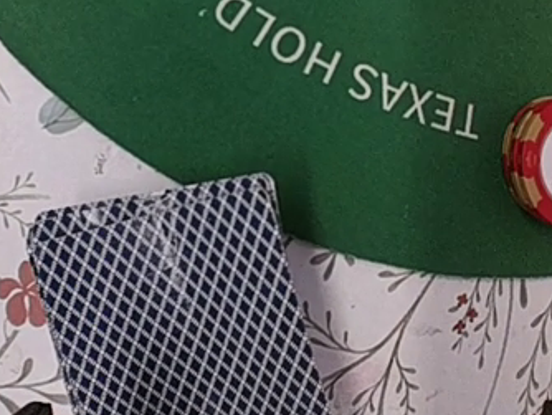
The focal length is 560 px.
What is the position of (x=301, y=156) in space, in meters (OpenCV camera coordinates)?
(0.007, -0.014, 0.155)

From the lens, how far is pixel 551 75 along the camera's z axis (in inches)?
6.57

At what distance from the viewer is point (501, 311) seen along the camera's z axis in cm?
16.8

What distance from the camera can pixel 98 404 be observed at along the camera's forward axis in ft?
0.417

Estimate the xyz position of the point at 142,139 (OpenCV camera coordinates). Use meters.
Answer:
(-0.036, -0.018, 0.148)

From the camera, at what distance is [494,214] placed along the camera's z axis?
0.164m

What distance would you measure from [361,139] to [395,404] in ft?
0.265

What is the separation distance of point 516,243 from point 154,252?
0.109 metres

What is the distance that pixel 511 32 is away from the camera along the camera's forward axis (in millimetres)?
164

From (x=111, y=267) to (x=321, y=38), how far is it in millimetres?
85

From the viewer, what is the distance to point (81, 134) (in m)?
0.147

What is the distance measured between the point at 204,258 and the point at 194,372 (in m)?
0.028

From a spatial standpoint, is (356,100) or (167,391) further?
(356,100)

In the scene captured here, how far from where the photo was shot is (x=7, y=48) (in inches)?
5.56

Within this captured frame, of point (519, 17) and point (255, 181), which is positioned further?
point (519, 17)

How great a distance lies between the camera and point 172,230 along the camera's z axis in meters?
0.130

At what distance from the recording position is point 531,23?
0.543 feet

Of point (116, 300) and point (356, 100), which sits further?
point (356, 100)

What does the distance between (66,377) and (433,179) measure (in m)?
0.114

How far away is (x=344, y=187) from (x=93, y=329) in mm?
77

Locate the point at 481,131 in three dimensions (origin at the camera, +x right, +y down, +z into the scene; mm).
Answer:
(63, -22, 163)
